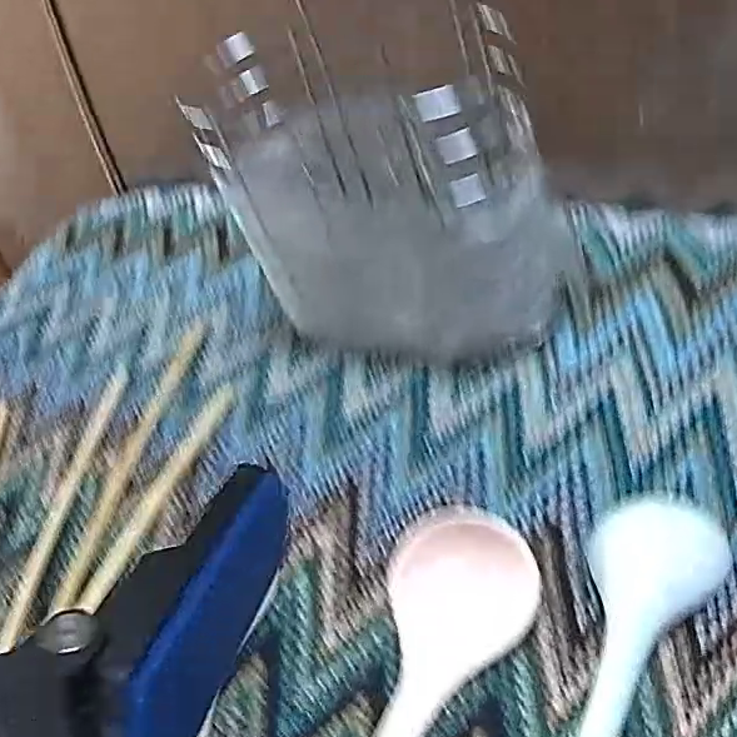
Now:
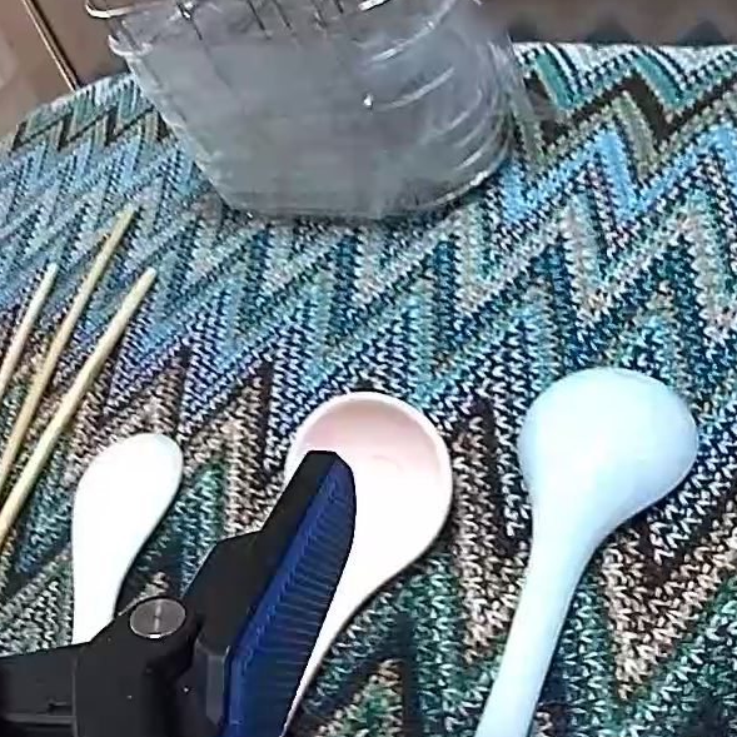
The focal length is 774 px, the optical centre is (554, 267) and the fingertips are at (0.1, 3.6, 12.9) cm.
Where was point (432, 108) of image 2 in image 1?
[501, 269]
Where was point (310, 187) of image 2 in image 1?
[384, 326]
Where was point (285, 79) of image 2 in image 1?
[373, 230]
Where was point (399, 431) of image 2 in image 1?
[489, 544]
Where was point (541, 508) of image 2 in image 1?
[609, 608]
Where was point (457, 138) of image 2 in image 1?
[521, 296]
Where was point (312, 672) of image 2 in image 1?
out of view
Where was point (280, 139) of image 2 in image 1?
[361, 281]
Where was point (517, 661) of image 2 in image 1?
[594, 727]
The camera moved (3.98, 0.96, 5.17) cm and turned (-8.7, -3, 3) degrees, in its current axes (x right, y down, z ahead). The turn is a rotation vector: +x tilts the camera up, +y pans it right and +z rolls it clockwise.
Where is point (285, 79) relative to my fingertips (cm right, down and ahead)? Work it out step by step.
In image 1: (373, 230)
Lens distortion: too large to triangulate
Estimated depth ≈ 24.4 cm
Right of the camera ≈ -9.1 cm
Down from the camera ≈ -6.3 cm
Offset = (right, down, depth) - fingertips = (-9.1, -6.3, 24.4) - (0.1, 3.6, 12.9) = (-9.2, -9.9, 11.5) cm
Between the fingers? no
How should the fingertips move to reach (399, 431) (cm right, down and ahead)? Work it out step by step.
In image 1: (489, 544)
Lens distortion: small
Corrected for the turn = (489, 544) rotated by (8.7, 3, -3) degrees = (542, 419)
Shift in x = 542 - 399 = 143 px
Pixels from centre = 542 - 554 = -12 px
Depth = (focal length * move right - pixels from centre * move ahead) / shift = (774 * 3.98 - (-12) * 5.17) / 143 = (3080.52 - (-62.04)) / 143 = 3142.56 / 143 = 22.0 cm
Right of the camera ≈ -4.6 cm
Down from the camera ≈ 4.8 cm
Offset = (right, down, depth) - fingertips = (-4.6, 4.8, 22.0) - (0.1, 3.6, 12.9) = (-4.7, 1.2, 9.1) cm
Between the fingers? no
